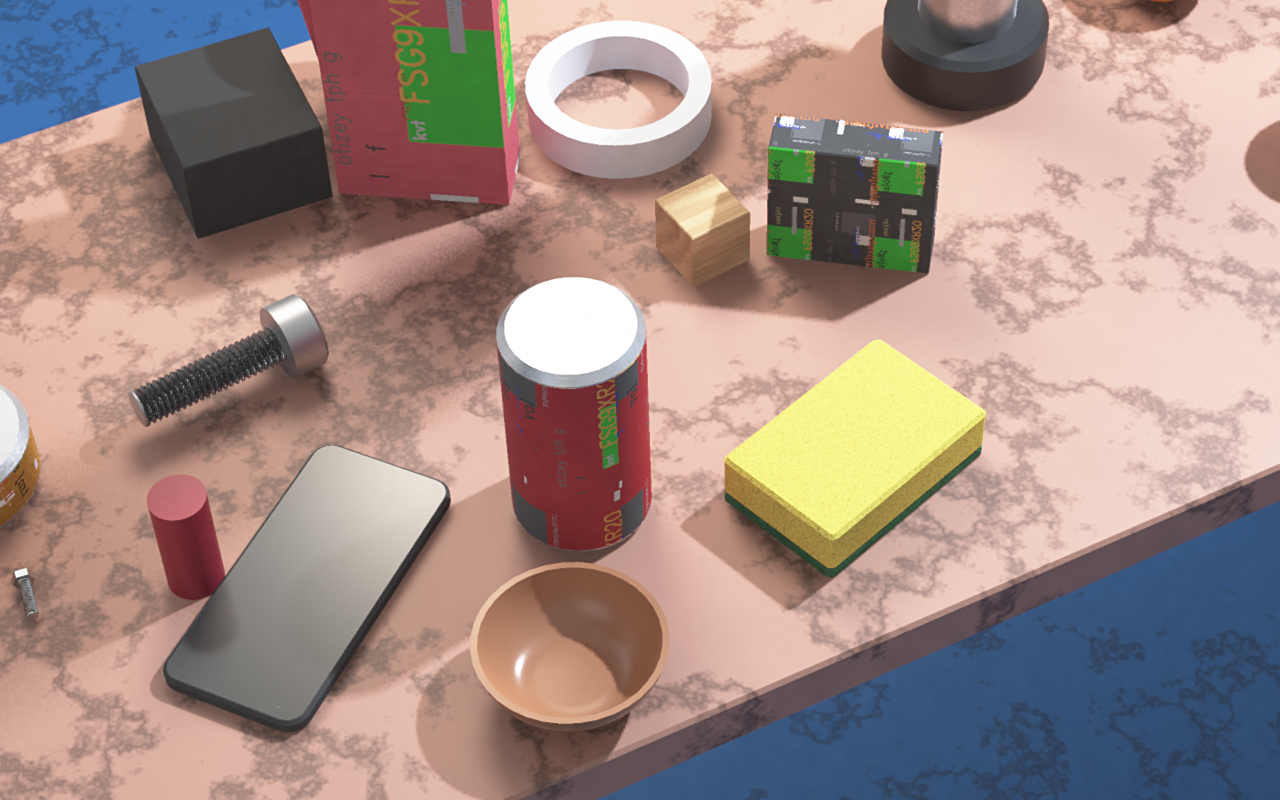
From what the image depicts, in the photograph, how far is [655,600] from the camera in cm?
116.1

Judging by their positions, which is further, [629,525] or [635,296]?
[635,296]

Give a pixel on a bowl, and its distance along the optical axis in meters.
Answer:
(570, 645), 1.178 meters

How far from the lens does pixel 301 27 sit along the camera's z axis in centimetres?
240.8

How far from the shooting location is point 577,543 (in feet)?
3.966

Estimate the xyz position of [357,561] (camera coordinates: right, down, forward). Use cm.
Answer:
(-13.0, 7.5, 120.8)

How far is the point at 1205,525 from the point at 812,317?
0.720 feet

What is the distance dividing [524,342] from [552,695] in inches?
6.20

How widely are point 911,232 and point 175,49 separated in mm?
1240

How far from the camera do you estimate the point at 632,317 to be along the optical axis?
3.771 feet

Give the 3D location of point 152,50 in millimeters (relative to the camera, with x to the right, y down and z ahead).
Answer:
(-446, -319, 2392)

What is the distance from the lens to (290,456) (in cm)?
126.2

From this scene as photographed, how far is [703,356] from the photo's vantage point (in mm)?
1299

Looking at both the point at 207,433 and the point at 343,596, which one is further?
the point at 207,433

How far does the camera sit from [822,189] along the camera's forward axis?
4.270 feet

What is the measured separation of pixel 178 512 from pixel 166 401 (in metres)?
0.106

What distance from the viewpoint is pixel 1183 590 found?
6.407ft

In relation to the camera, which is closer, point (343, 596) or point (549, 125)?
point (343, 596)
